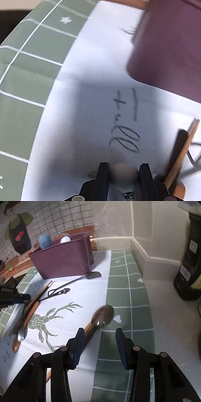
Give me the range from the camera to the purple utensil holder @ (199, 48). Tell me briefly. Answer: Approximately 0.117 m.
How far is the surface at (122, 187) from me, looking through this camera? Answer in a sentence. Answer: The depth is 0.102 m.
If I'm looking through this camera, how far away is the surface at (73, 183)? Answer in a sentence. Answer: It's 0.116 m away.
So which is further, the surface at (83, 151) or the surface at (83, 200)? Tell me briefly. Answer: the surface at (83, 151)
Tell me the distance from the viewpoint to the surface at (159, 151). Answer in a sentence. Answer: It's 0.140 m away.
